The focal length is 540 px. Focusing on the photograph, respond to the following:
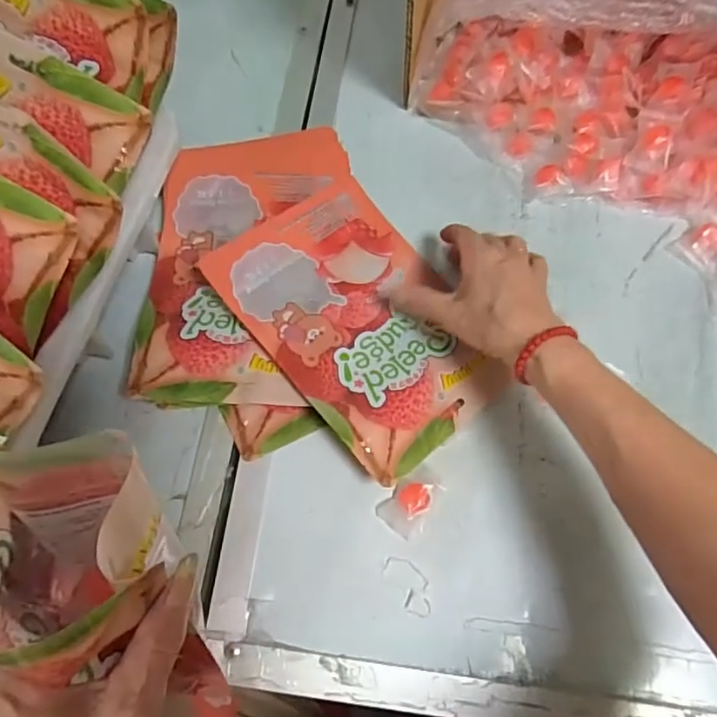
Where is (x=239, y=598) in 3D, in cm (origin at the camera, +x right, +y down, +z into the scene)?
(-8.1, 16.4, 37.0)

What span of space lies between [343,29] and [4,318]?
1.461ft

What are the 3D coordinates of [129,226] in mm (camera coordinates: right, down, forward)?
(-169, -97, 399)

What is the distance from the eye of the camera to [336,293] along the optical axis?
431 millimetres

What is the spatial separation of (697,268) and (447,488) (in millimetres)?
289

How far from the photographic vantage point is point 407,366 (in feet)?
1.336

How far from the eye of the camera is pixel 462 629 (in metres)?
0.358

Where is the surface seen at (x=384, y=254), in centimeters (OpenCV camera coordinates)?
(2.1, -8.7, 45.3)

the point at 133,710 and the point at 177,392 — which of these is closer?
the point at 133,710

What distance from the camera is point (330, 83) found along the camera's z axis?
536 mm

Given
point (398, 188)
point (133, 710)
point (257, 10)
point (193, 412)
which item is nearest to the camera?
point (133, 710)

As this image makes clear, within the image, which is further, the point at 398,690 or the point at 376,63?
the point at 376,63

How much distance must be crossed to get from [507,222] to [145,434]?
351 mm

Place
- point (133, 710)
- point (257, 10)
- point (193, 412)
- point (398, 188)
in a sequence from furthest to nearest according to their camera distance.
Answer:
1. point (257, 10)
2. point (398, 188)
3. point (193, 412)
4. point (133, 710)

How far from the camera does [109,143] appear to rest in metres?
0.349

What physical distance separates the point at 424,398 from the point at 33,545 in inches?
10.00

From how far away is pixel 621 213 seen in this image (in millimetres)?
482

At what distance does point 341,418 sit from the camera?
0.379m

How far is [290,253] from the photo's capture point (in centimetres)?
43.6

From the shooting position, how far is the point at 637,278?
1.510 ft

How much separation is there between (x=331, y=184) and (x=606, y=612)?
1.272ft

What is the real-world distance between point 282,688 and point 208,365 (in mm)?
223
